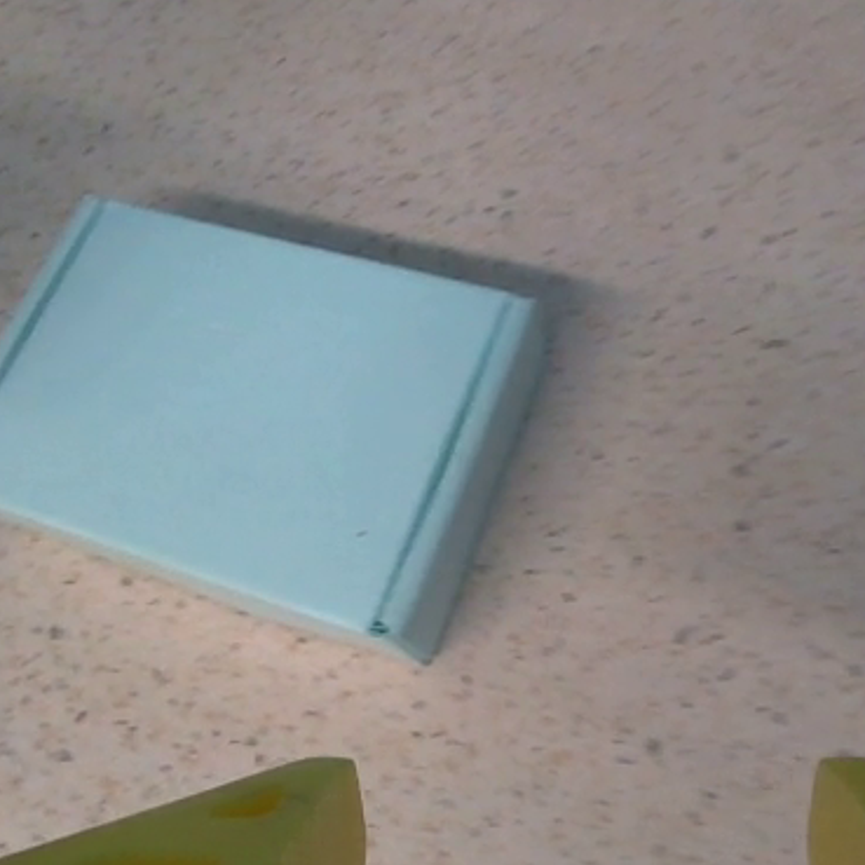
Seen from the camera, the paper box seen at (x=251, y=416) lies at a depth of 25.6 centimetres.
To bring the tool in line with the paper box seen at (x=251, y=416), nudge it left.
